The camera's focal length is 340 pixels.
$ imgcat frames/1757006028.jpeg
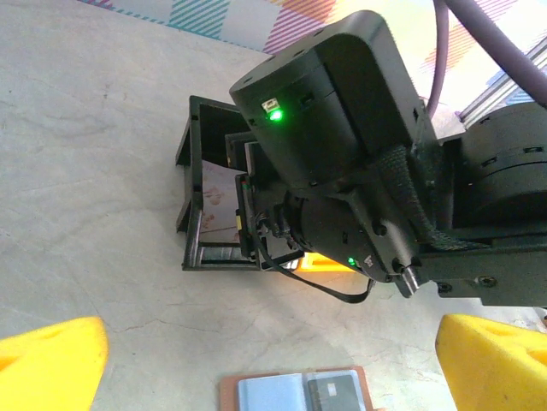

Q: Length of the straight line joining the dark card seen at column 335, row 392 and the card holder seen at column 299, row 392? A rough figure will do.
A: 4 centimeters
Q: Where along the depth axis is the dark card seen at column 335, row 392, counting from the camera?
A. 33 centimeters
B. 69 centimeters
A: A. 33 centimeters
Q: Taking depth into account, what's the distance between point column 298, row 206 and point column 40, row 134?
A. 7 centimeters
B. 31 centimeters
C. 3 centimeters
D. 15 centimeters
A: B. 31 centimeters
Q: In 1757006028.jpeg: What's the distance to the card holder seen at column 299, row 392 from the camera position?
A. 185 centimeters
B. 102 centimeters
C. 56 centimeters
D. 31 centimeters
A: D. 31 centimeters
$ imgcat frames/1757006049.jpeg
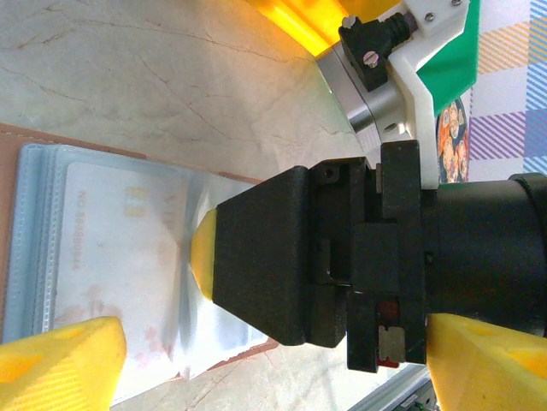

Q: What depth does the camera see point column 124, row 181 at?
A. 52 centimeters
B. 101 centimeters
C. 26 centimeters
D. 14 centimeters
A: D. 14 centimeters
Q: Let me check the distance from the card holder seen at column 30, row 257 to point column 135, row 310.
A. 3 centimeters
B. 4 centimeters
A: B. 4 centimeters
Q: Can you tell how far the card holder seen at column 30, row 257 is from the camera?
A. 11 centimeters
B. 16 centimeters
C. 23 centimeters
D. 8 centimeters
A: A. 11 centimeters
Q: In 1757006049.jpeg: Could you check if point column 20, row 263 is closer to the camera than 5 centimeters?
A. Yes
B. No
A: B. No
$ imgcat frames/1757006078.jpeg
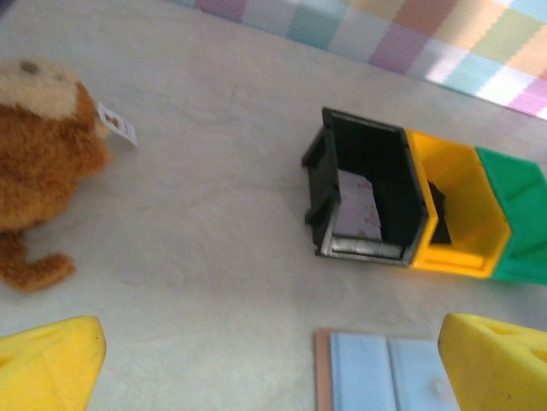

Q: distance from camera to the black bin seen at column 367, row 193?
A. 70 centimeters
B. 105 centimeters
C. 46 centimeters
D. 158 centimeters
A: C. 46 centimeters
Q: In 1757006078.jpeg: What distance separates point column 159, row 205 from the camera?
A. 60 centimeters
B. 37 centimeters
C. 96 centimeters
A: B. 37 centimeters
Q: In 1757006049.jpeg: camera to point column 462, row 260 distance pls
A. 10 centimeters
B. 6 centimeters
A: A. 10 centimeters
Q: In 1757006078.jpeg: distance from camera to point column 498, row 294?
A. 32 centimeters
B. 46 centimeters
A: B. 46 centimeters
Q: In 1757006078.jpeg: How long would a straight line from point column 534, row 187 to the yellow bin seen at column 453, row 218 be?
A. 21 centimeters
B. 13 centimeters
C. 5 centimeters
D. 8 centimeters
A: B. 13 centimeters
